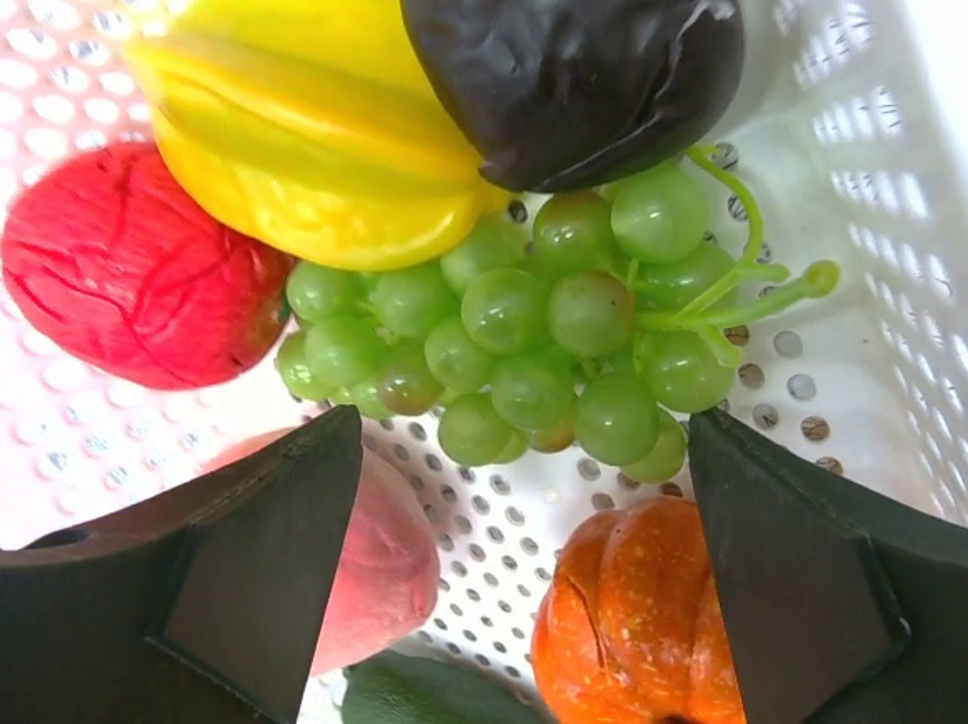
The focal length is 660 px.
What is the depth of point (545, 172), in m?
0.120
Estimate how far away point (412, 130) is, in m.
0.129
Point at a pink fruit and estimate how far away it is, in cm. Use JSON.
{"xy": [384, 596], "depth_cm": 17.7}
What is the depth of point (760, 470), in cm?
10.4
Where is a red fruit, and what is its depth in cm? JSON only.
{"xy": [150, 290], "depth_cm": 15.4}
